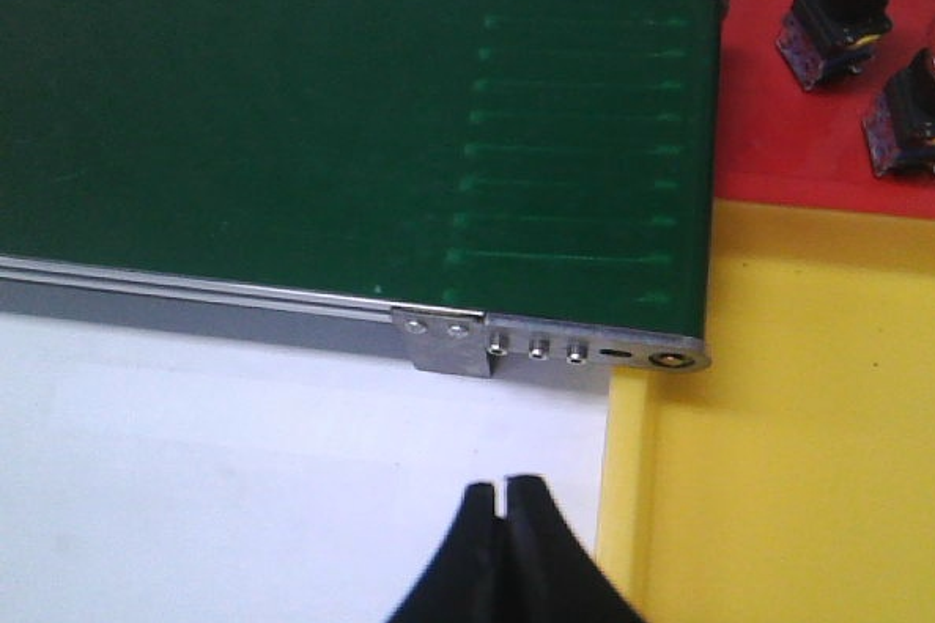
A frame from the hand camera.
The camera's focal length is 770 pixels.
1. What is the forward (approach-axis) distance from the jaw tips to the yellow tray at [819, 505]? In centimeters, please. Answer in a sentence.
Along where the gripper points, the separation between its tips and the yellow tray at [819, 505] is 16.9cm.
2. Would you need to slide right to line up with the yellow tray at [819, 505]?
yes
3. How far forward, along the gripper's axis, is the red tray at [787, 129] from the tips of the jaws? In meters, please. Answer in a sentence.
To be level with the red tray at [787, 129], the gripper must still advance 0.283m.
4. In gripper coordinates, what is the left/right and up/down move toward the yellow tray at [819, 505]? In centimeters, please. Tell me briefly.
Move the gripper 12.3cm right and 10.3cm down.
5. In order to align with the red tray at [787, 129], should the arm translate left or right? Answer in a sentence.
With the gripper as reference, the red tray at [787, 129] sits to the right.
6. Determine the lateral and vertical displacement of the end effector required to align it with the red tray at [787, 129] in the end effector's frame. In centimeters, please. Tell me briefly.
Move the gripper 13.2cm right and 3.0cm up.
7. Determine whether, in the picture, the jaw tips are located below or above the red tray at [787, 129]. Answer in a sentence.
In the picture, the jaw tips are below the red tray at [787, 129].
